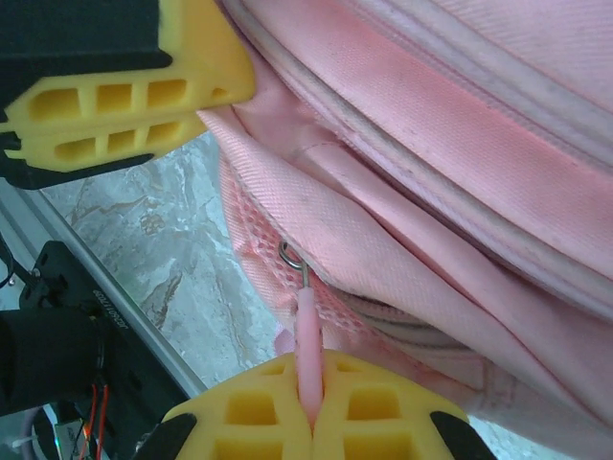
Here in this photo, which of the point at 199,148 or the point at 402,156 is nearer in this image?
the point at 402,156

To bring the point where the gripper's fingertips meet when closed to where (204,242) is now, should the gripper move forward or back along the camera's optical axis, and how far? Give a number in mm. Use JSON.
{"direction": "forward", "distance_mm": 146}

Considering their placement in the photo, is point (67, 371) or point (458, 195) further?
point (67, 371)

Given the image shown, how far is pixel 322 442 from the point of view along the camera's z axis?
0.184 feet

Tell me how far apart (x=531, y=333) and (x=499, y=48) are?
0.069 meters

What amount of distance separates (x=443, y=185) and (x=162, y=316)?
214mm

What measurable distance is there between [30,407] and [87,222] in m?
0.140

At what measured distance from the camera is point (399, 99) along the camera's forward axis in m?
0.099

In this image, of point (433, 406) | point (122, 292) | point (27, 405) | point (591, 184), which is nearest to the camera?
point (433, 406)

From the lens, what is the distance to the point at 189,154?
25.6 cm

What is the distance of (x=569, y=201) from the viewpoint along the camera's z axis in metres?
0.087

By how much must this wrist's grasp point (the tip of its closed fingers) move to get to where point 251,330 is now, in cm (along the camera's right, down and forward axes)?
(-3.4, 2.2, 12.2)

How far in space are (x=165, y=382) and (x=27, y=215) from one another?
0.237 m

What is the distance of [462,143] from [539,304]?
1.81 inches

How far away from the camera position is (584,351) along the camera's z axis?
0.299 feet

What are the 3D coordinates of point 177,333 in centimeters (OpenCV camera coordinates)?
(-8.5, 6.8, 24.2)

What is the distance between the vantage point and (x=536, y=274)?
0.094 m

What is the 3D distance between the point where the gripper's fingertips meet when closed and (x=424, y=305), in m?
0.033

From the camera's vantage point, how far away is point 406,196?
0.109 metres

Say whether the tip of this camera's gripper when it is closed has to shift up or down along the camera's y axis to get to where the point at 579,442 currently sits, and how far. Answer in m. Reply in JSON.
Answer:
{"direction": "down", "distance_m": 0.020}

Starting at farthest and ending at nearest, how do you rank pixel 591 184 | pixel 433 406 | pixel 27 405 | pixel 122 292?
1. pixel 122 292
2. pixel 27 405
3. pixel 591 184
4. pixel 433 406

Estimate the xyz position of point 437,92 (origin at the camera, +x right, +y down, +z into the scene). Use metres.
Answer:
(0.033, -0.035, 0.096)

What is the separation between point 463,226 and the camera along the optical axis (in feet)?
0.331

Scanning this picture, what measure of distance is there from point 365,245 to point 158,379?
0.652 feet

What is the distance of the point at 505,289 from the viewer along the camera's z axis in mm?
96

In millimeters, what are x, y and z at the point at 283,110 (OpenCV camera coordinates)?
(-8, -38, 118)

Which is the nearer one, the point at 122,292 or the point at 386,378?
the point at 386,378
